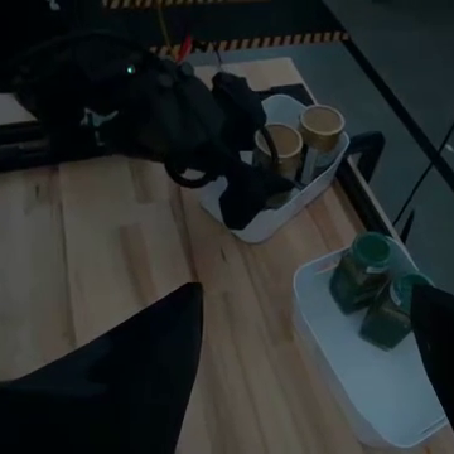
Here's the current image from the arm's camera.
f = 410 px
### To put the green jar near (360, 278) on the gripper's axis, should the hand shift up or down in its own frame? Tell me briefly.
It's down in the gripper's frame.

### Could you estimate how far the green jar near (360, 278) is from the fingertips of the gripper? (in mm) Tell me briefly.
Close to 334 mm.

